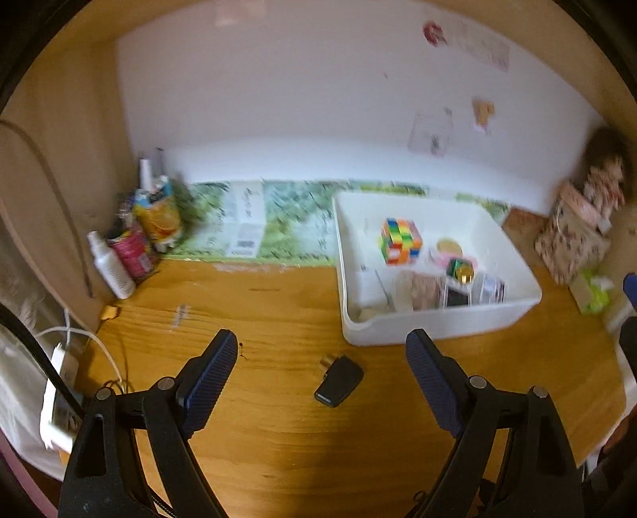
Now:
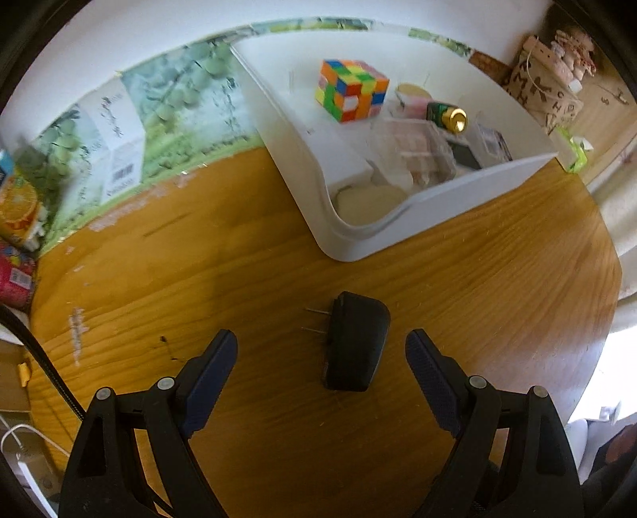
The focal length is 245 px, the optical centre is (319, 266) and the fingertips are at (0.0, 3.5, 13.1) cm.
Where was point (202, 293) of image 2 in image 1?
[273, 332]
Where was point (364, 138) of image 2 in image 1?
[393, 279]
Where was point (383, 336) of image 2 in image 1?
[354, 383]
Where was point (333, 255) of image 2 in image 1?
[347, 339]
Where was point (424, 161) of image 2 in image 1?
[425, 301]
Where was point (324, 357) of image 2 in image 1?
[319, 383]
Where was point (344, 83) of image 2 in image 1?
[391, 239]
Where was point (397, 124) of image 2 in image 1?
[419, 274]
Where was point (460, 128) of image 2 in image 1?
[464, 280]
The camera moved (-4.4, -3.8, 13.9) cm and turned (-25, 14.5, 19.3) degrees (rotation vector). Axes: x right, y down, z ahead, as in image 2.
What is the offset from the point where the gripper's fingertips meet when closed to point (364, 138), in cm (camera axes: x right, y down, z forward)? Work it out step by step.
Match in image 1: (393, 279)
Lens distortion: large, but it mostly cancels out here
Without the rotation = (393, 279) rotated by (25, -14.5, -19.3) degrees = (314, 154)
Parallax in x = 314 - 364 = -50 px
Pixels from centre = 314 - 319 = -5 px
Depth = (focal length * move right - pixels from centre * move ahead) / parallax = (245 * (-4.4) - (-5) * 13.9) / (-50) = (-1078 - (-69.5)) / (-50) = -1008.5 / (-50) = 20.2 cm
Right of the camera ~ 4.2 cm
Down from the camera ~ -11.9 cm
From the fingertips = (right, down, depth) - fingertips = (4.2, -11.9, 20.2) - (0.0, 3.5, 13.1) = (4.2, -15.4, 7.1) cm
Between the fingers? no
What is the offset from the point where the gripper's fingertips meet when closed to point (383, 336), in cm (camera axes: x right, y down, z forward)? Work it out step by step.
Match in image 1: (354, 383)
Lens distortion: too large to triangulate
Estimated depth ~ 14.0 cm
Right of the camera ~ 3.9 cm
Down from the camera ~ 4.2 cm
From the fingertips = (right, down, depth) - fingertips = (3.9, 4.2, 14.0) - (0.0, 3.5, 13.1) = (3.9, 0.7, 0.9) cm
Between the fingers? maybe
